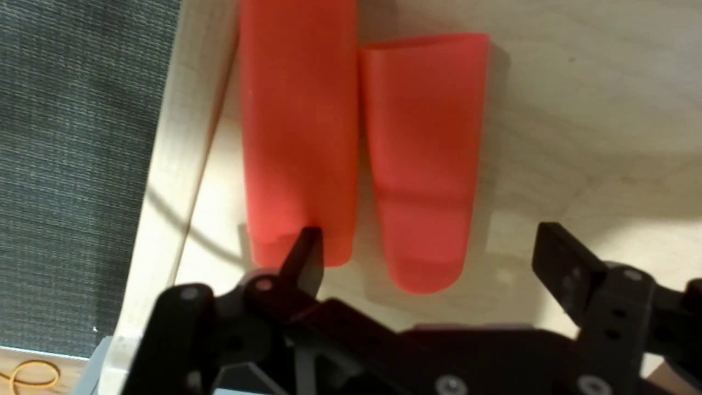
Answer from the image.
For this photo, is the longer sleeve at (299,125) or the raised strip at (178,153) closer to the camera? The longer sleeve.
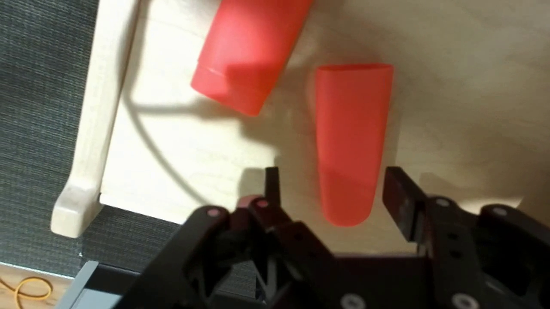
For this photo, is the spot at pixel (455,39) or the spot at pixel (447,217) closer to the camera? The spot at pixel (447,217).
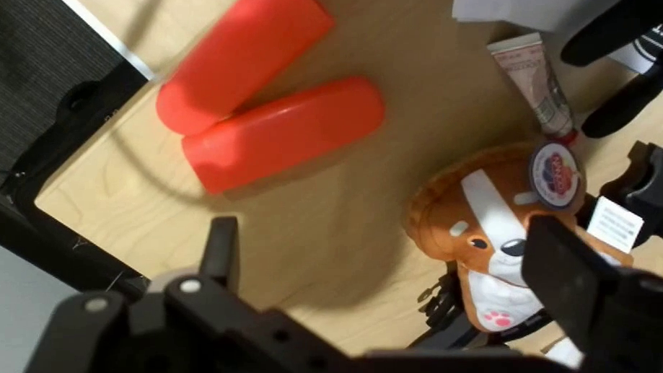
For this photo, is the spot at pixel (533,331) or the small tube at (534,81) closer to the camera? The small tube at (534,81).
